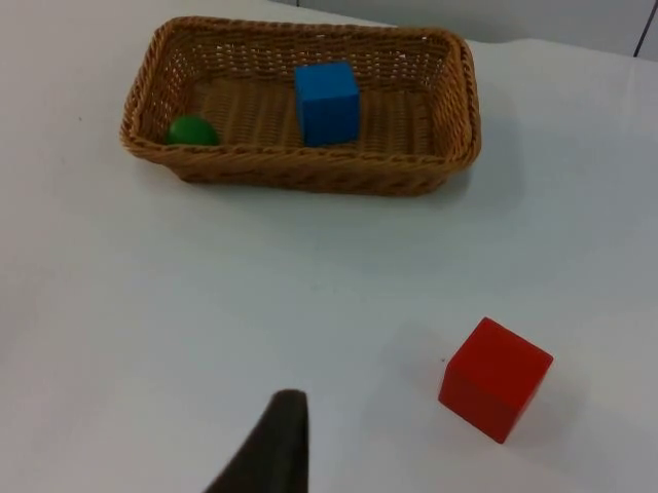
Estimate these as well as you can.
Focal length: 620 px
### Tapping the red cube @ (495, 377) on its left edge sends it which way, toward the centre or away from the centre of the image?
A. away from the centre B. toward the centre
A

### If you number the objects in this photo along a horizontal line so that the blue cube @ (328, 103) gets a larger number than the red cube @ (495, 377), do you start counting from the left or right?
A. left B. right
B

